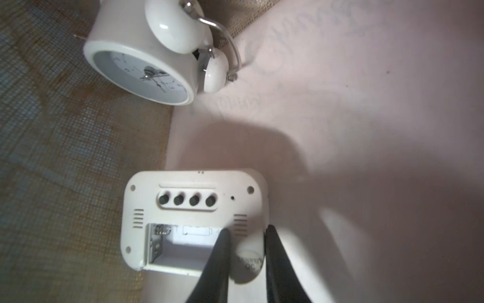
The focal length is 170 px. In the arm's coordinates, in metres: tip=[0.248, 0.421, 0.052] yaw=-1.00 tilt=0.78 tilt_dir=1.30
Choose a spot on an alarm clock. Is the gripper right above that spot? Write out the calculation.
Alarm clock: pixel (148, 46)
Spot straight below the gripper: (249, 246)
Gap right in the image ~ -0.039 m
Gap up in the image ~ 0.101 m
Image right, in the arm's axes = (cos(yaw), sin(yaw)) = (cos(-1.00), sin(-1.00)) = (0.540, -0.841)
Image up, in the arm's axes = (-sin(yaw), cos(yaw)) = (0.841, 0.540)
Move = gap right * image right + gap up * image up = -0.039 * (0.540, -0.841) + 0.101 * (0.841, 0.540) = (0.064, 0.087) m
New position = tip + move = (0.248, 0.421) + (0.064, 0.087) = (0.312, 0.508) m
Length of the move = sqrt(0.064**2 + 0.087**2) = 0.108 m
Lined up (within 0.02 m)? 0.108 >= 0.02, so no
